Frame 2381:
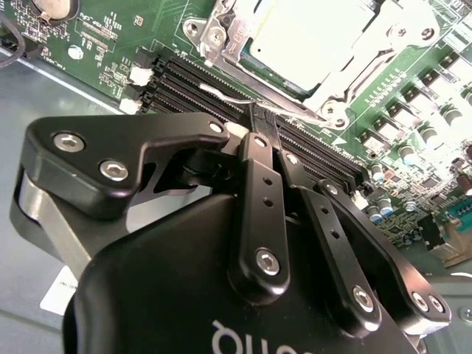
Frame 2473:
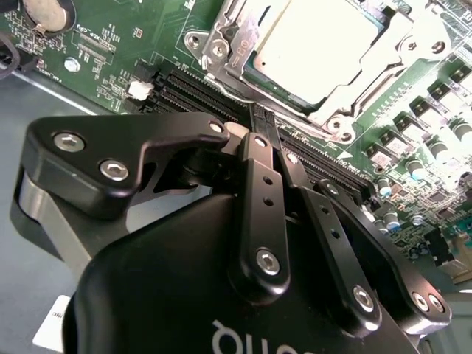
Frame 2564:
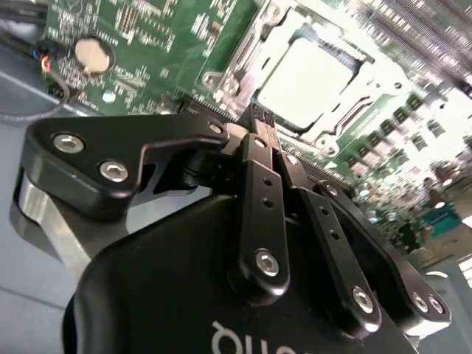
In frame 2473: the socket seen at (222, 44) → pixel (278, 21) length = 2.7 cm
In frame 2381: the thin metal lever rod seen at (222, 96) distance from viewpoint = 16.5 cm
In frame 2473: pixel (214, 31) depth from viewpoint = 13.2 cm
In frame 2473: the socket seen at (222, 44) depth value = 13.4 cm
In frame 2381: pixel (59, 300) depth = 10.4 cm
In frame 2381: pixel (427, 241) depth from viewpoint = 19.6 cm
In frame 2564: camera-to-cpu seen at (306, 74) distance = 16.3 cm
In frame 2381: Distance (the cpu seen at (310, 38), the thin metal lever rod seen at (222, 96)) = 5.5 cm
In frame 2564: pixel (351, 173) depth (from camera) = 21.5 cm
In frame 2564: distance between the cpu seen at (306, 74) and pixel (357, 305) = 12.9 cm
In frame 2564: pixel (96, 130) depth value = 8.3 cm
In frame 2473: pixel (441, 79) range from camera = 13.7 cm
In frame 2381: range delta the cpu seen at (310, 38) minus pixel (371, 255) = 3.0 cm
